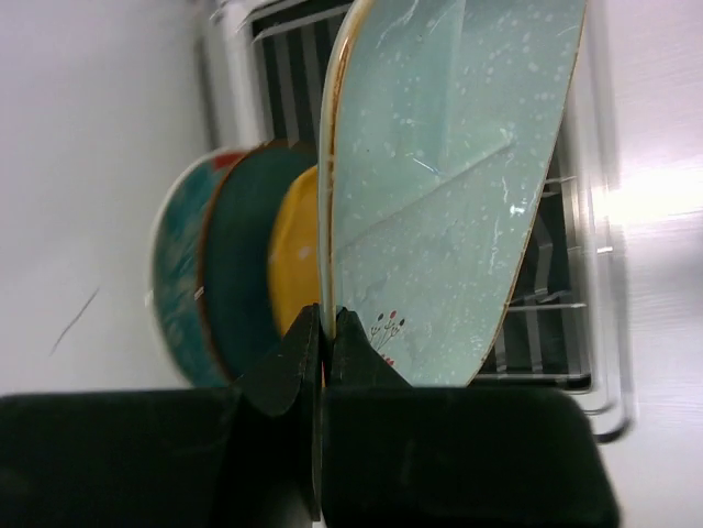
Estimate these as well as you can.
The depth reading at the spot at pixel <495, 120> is one hundred seventy-nine millimetres.
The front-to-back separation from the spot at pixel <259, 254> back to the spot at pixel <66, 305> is one hundred millimetres.
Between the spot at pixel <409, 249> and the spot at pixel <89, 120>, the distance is four hundred twenty-eight millimetres.
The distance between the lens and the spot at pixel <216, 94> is five hundred three millimetres.
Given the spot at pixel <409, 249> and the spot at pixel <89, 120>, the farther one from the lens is the spot at pixel <89, 120>.
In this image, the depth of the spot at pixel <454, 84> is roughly one hundred sixty-five millimetres.
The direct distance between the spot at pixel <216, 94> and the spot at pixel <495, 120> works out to four hundred sixteen millimetres.
